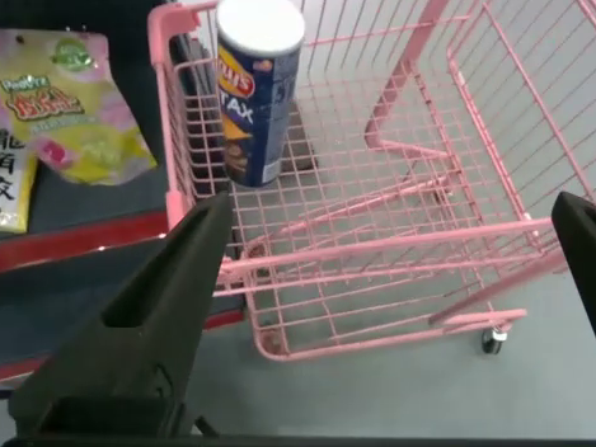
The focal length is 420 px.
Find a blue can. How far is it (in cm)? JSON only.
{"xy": [256, 88], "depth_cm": 33.7}
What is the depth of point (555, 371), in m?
1.034
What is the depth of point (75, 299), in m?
0.897
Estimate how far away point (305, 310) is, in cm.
96.8
